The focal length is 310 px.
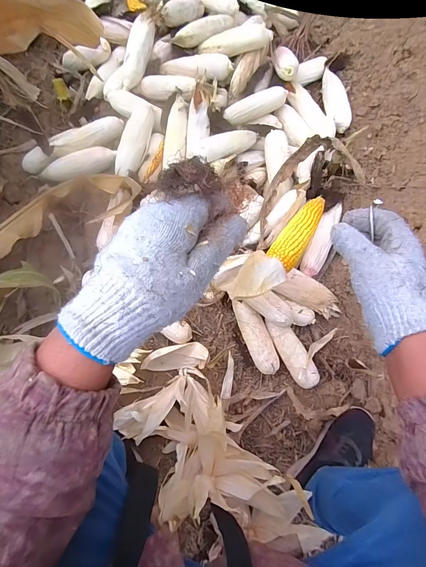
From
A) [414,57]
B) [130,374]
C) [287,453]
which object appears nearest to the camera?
[130,374]

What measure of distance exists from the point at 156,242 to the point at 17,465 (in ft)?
0.534

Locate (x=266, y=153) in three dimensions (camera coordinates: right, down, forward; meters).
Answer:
(0.138, -0.338, 0.791)

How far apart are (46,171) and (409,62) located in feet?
3.332

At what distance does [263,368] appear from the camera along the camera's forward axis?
2.302 feet

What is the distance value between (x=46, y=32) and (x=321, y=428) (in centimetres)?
94.3

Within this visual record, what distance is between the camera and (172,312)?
21.4 cm

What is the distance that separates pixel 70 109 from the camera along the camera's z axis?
85.6 centimetres

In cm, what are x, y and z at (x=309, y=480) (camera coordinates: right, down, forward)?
(18.8, 38.4, 59.4)

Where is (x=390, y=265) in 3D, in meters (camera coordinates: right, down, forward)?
(0.172, -0.018, 0.296)

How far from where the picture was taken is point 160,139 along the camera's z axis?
2.677 ft

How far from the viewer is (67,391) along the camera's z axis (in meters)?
0.199

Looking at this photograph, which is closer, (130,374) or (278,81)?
(130,374)

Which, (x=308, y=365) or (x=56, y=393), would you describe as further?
(x=308, y=365)

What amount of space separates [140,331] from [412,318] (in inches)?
9.55

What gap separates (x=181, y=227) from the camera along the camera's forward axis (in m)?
0.210

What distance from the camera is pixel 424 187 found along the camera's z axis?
0.730 meters

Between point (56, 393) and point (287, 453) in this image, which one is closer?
point (56, 393)

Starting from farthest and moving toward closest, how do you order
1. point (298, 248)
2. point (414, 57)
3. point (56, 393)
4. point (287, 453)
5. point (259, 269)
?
point (414, 57)
point (287, 453)
point (298, 248)
point (259, 269)
point (56, 393)

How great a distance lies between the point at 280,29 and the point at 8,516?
1204 mm

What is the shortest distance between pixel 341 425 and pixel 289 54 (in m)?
0.940

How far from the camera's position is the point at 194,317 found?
0.753 m

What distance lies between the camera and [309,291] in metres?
0.698
